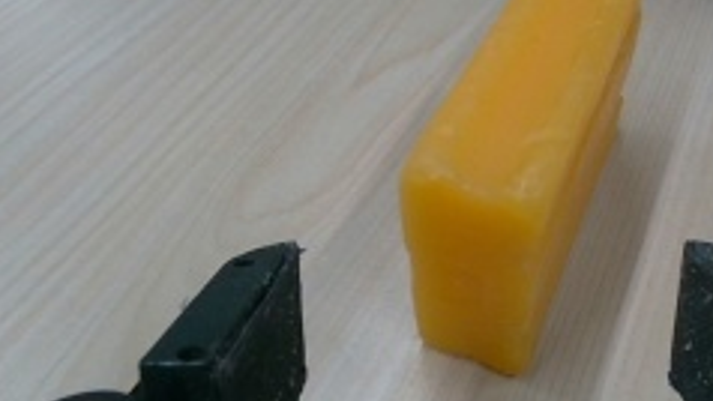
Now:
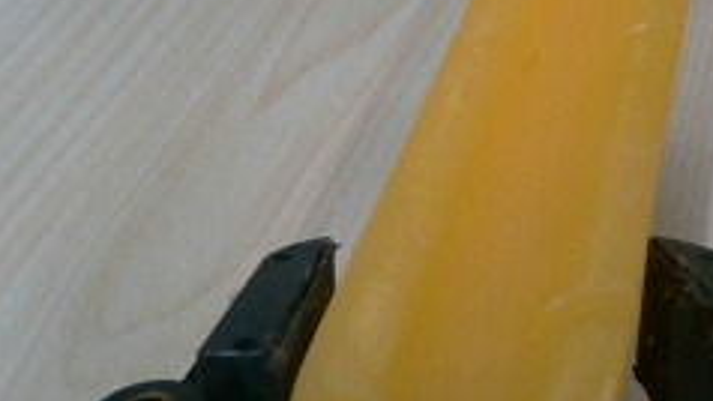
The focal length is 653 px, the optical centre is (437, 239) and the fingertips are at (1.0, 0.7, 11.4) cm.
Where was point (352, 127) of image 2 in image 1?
[417, 106]
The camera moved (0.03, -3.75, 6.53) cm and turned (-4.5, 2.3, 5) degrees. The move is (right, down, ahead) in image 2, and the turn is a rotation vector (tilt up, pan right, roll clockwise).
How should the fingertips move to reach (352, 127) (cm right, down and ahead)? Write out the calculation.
Same point in image 1: (417, 106)
Lens distortion: small
With the camera's turn undone = (417, 106) rotated by (4.5, -2.3, -5) degrees = (376, 55)
Parallax in y = 55 - 127 = -72 px
Pixels from centre = 55 - 239 = -184 px
Depth = (focal length * move down - pixels from centre * move ahead) / parallax = (653 * (-3.75) - (-184) * 6.53) / (-72) = (-2448.75 - (-1201.52)) / (-72) = -1247.23 / (-72) = 17.3 cm
Right of the camera = (x - centre x) * depth / focal length = (352 - 437) * 17.3 / 653 = -2.3 cm
Down from the camera = (y - centre y) * depth / focal length = (127 - 239) * 17.3 / 653 = -3.0 cm
Offset = (right, down, depth) - fingertips = (-2.3, -3.0, 17.3) - (1.0, 0.7, 11.4) = (-3.3, -3.7, 5.9) cm
Is that point where the fingertips would close? no
